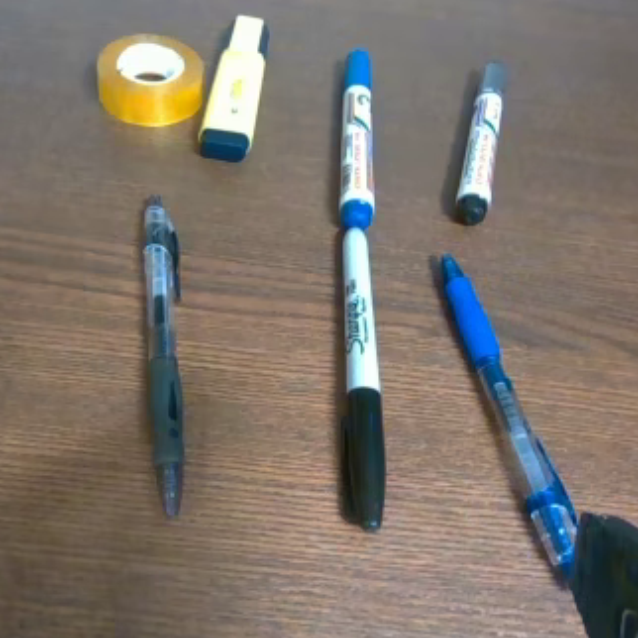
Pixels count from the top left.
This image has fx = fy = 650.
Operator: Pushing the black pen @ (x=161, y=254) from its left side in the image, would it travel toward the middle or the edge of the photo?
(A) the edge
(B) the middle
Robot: (B) the middle
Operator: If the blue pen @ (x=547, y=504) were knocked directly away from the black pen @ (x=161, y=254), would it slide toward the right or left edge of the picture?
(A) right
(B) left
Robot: (A) right
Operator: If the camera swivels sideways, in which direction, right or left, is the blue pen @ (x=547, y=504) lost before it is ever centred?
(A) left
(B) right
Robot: (A) left
